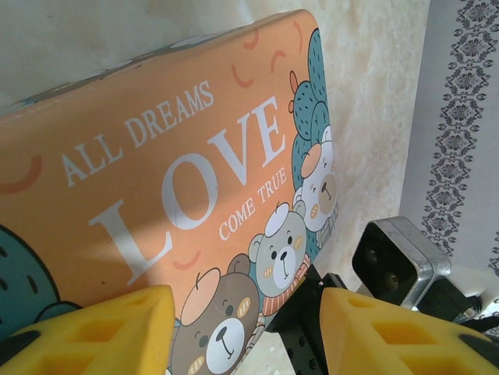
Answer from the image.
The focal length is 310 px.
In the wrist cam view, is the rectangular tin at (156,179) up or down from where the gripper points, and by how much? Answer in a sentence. To bring the jaws onto the rectangular tin at (156,179) vertically in the wrist view, the gripper should travel 36mm up.
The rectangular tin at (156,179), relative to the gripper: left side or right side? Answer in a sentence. Relative to the end effector, the rectangular tin at (156,179) falls on the left.
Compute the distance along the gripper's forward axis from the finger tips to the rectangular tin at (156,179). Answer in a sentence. Projected onto the approach axis, the distance from the fingertips to the rectangular tin at (156,179) comes to 10mm.
